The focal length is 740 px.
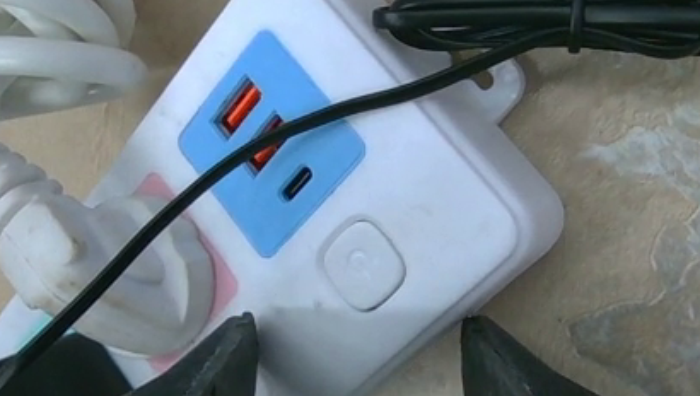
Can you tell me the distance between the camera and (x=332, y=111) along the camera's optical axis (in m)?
0.14

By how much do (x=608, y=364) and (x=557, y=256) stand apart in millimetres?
24

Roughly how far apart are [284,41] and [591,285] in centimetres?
7.8

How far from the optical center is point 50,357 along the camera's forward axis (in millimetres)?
165

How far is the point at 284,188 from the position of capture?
14.5 cm

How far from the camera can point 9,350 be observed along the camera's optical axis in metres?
0.19

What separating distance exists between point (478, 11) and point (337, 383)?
7.4 centimetres

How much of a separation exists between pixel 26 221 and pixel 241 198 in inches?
1.63

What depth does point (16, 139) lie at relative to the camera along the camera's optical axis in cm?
23.2

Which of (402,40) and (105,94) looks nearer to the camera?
(402,40)

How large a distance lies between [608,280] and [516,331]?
23mm

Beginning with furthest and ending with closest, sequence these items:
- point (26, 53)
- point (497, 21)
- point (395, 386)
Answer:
point (395, 386)
point (26, 53)
point (497, 21)

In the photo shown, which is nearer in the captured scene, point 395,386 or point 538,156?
point 538,156

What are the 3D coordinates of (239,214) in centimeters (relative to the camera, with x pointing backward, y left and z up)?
(-15.1, 2.2, -0.3)

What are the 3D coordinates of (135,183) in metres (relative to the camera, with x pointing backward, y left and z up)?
(-0.165, 0.047, 0.003)

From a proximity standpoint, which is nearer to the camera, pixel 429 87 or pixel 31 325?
pixel 429 87

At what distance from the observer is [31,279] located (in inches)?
5.68

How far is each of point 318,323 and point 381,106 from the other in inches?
1.71

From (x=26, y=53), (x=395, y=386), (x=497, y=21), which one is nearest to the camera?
(x=497, y=21)

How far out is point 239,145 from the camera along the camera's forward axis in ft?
0.49

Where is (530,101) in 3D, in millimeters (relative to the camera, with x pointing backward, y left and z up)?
(-152, -37, 20)

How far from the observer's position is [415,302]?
133 millimetres

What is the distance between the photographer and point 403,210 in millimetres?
133
